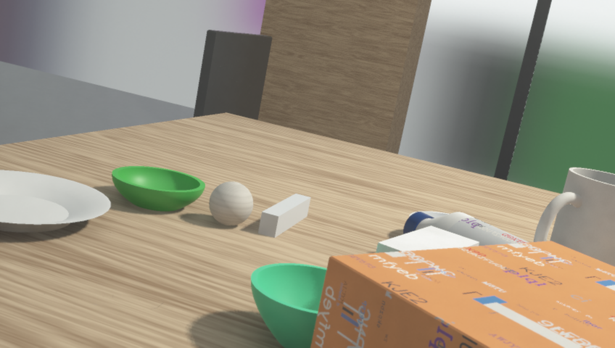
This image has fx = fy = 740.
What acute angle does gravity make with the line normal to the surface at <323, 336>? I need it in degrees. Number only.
90
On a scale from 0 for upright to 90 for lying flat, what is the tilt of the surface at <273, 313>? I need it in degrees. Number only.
23
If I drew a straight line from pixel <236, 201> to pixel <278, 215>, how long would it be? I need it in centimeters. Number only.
4.0
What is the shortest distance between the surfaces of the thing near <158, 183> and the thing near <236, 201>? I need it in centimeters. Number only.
1.3
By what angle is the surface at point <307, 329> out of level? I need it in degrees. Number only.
63
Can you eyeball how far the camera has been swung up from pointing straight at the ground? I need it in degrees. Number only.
78
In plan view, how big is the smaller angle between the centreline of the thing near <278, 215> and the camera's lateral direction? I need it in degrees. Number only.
72
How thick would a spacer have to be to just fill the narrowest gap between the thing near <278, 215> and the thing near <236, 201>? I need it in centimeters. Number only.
1.0
